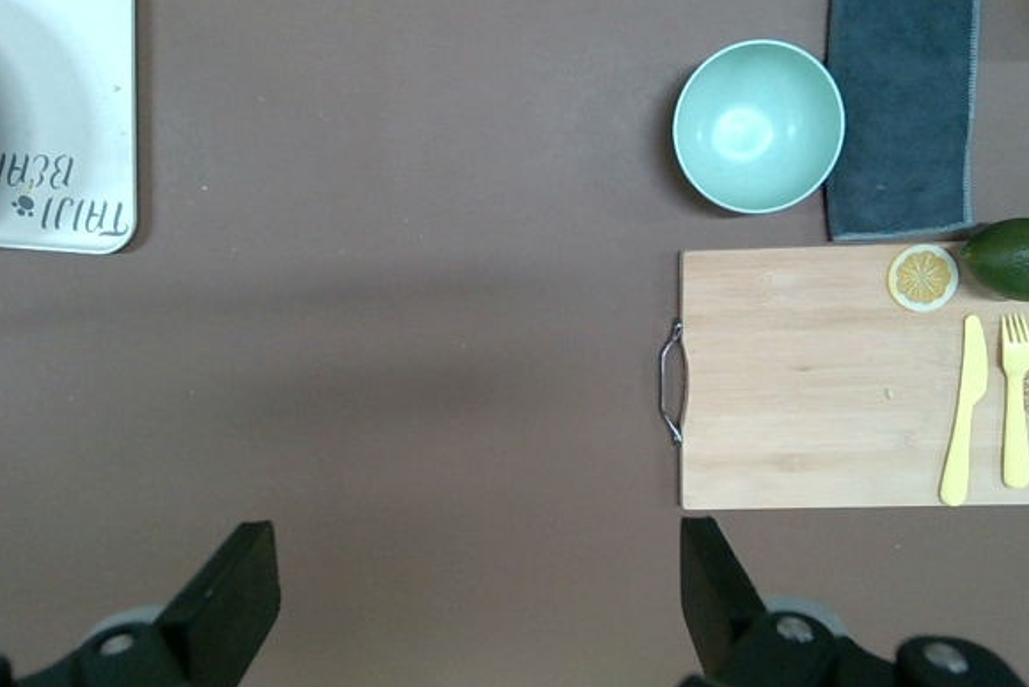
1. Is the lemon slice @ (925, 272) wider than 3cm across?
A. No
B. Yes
B
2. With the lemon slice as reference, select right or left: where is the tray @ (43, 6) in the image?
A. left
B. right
A
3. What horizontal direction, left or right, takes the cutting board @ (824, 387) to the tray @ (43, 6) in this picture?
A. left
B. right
A
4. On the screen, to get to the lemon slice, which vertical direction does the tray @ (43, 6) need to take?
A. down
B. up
A
